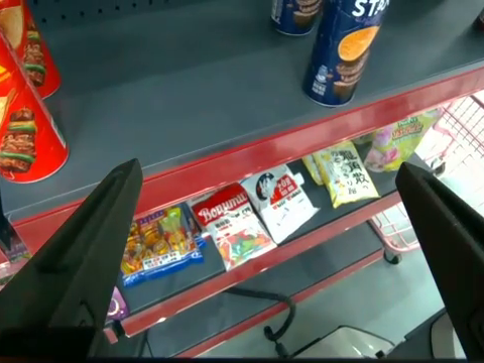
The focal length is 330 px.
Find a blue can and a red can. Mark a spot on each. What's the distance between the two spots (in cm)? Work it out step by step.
Blue can: at (351, 21), depth ≈ 32.9 cm
Red can: at (17, 18), depth ≈ 31.5 cm
Offset in the image plane ≈ 32.4 cm
Depth offset = 32.9 − 31.5 = 1.4 cm
Distance = √(offset in the image plane² + depth offset²) = √(32.4² + 1.4²) = 32.4 cm
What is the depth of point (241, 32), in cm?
48.2
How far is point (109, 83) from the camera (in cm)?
40.3
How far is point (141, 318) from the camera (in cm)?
64.6
